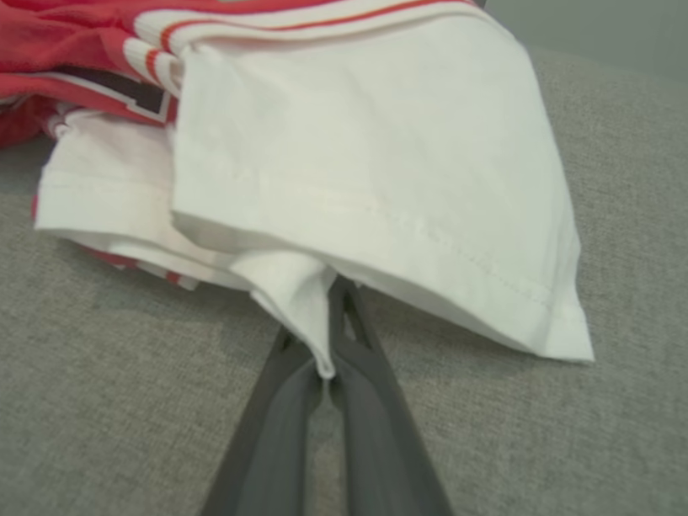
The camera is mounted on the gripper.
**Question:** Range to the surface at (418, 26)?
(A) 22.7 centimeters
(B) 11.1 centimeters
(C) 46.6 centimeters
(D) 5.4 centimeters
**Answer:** B

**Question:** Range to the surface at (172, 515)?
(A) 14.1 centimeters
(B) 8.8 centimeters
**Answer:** B

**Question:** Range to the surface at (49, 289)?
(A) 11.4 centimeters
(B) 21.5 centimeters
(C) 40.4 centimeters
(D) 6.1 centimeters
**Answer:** A

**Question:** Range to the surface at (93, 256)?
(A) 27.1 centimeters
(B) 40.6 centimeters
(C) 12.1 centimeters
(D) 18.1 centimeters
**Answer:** C

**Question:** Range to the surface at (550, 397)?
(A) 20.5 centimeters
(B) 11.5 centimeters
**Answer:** B

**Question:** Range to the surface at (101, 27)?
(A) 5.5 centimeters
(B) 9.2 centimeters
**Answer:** B

